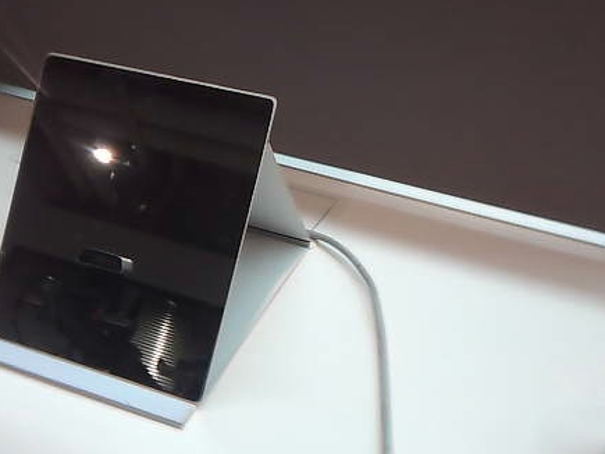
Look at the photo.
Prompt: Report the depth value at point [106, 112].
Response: Approximately 19.6 inches

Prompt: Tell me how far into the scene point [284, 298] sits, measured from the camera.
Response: Approximately 22.5 inches

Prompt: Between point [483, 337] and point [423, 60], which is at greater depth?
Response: Point [423, 60]

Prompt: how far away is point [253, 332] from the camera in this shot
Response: Approximately 21.0 inches

